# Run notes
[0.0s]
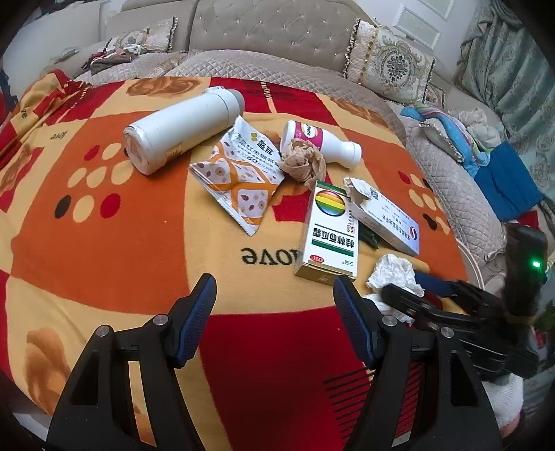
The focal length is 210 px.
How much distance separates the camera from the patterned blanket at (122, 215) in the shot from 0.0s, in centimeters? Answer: 18.1
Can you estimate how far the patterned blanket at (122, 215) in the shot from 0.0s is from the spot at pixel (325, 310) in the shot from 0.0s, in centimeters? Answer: 22.1
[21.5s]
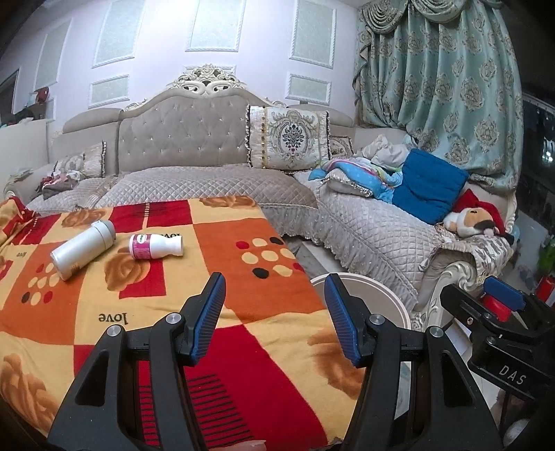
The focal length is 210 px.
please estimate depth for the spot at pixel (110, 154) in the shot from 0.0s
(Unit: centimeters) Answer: 22.2
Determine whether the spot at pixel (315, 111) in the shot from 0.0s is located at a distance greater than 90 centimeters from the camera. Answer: Nope.
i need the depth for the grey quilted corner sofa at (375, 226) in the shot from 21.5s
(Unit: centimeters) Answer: 90.5
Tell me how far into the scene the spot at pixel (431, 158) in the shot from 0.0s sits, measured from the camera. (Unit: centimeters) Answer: 86.7
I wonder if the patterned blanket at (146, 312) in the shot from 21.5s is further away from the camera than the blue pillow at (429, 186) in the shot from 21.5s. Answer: Nope.
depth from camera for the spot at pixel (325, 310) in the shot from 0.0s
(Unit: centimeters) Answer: 17.5
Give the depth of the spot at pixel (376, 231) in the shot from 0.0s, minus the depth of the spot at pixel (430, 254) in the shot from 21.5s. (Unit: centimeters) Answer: -40.9
